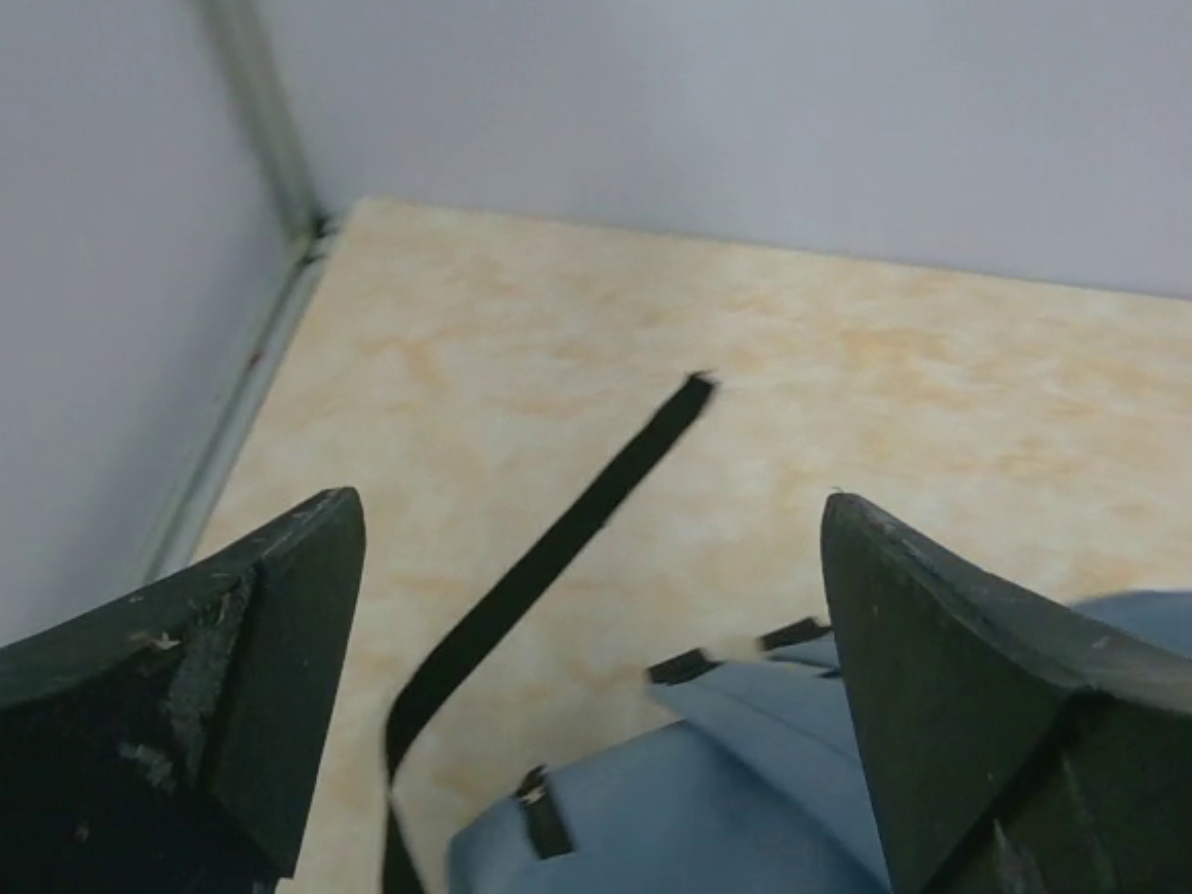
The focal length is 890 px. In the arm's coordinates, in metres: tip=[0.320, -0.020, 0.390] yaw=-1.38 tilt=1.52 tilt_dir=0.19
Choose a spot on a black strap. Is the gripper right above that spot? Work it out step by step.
Black strap: at (518, 586)
Spot straight below the gripper: (574, 891)
Error right in the picture ≈ -0.035 m
Error up in the picture ≈ 0.165 m
Picture right, in the arm's axes = (cos(yaw), sin(yaw)) = (cos(-1.38), sin(-1.38)) = (0.190, -0.982)
Picture up, in the arm's axes = (-sin(yaw), cos(yaw)) = (0.982, 0.190)
Move = error right × picture right + error up × picture up = -0.035 × (0.190, -0.982) + 0.165 × (0.982, 0.190) = (0.155, 0.066) m
Goal = tip + move = (0.320, -0.020) + (0.155, 0.066) = (0.475, 0.046) m
Length of the move = √(0.155² + 0.066²) = 0.168 m
Lined up (within 0.02 m)? 0.168 ≥ 0.02, so no
